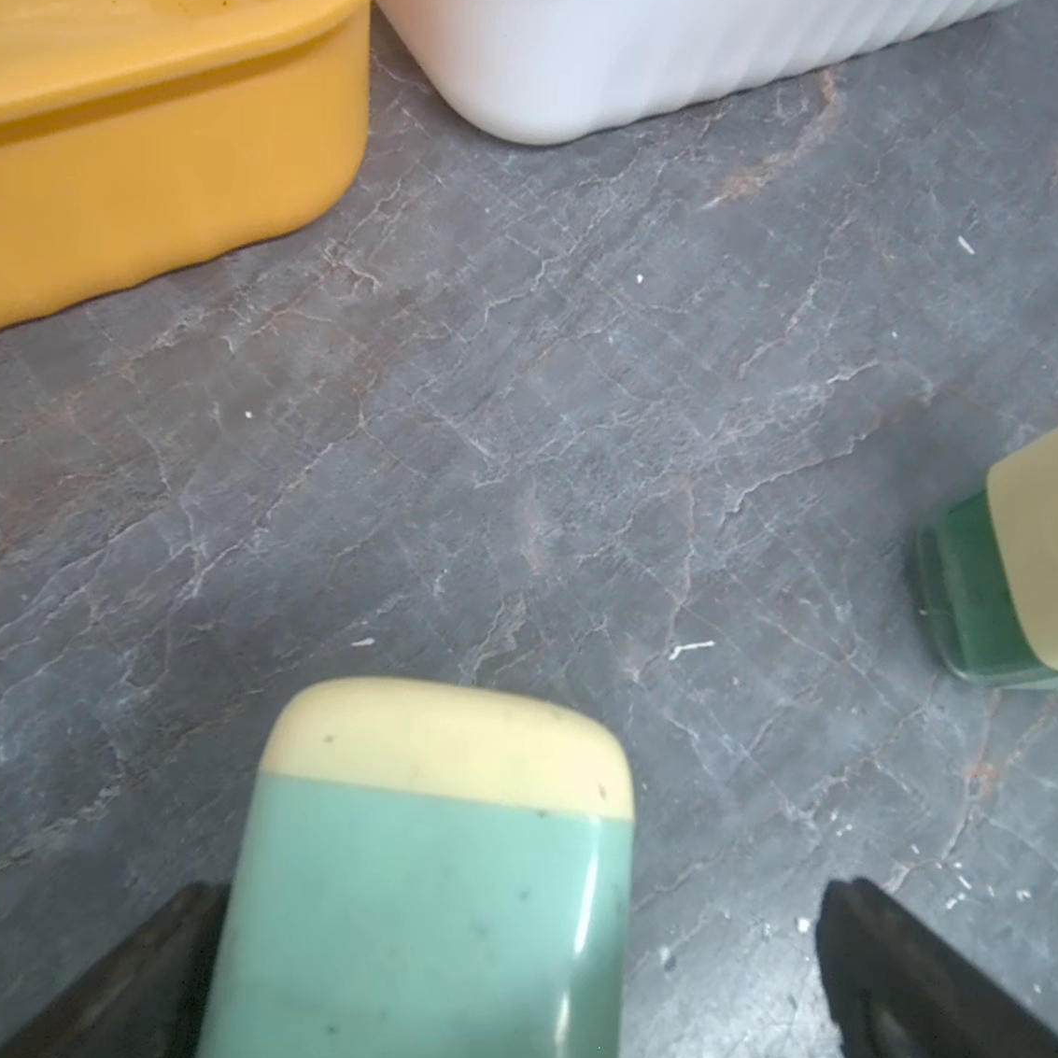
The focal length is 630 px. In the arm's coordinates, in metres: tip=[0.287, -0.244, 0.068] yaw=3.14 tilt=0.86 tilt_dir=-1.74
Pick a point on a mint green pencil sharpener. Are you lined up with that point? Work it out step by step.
Mint green pencil sharpener: pixel (427, 925)
Going straight down, the gripper lands at: (523, 906)
Offset right in the picture ≈ -0.016 m
Offset up in the picture ≈ 0.000 m
Picture right, in the arm's axes = (cos(yaw), sin(yaw)) = (cos(3.14), sin(3.14)) = (-1.000, 0.002)
Picture up, in the arm's axes = (-sin(yaw), cos(yaw)) = (-0.002, -1.000)
Move = offset right * picture right + offset up * picture up = -0.016 * (-1.000, 0.002) + 0.000 * (-0.002, -1.000) = (0.016, 0.000) m
Target = tip + move = (0.287, -0.244) + (0.016, 0.000) = (0.303, -0.244) m
Distance to move = sqrt(0.016^2 + 0.000^2) = 0.016 m
Lined up (within 0.02 m)? 0.016 < 0.02, so yes
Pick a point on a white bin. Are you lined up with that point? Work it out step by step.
White bin: pixel (551, 62)
Going straight down, the gripper lands at: (523, 906)
Offset right in the picture ≈ 0.014 m
Offset up in the picture ≈ 0.212 m
Picture right, in the arm's axes = (cos(yaw), sin(yaw)) = (cos(3.14), sin(3.14)) = (-1.000, 0.002)
Picture up, in the arm's axes = (-sin(yaw), cos(yaw)) = (-0.002, -1.000)
Move = offset right * picture right + offset up * picture up = 0.014 * (-1.000, 0.002) + 0.212 * (-0.002, -1.000) = (-0.014, -0.212) m
Target = tip + move = (0.287, -0.244) + (-0.014, -0.212) = (0.273, -0.456) m
Distance to move = sqrt((-0.014)^2 + (-0.212)^2) = 0.212 m
Lined up (within 0.02 m)? 0.212 >= 0.02, so no
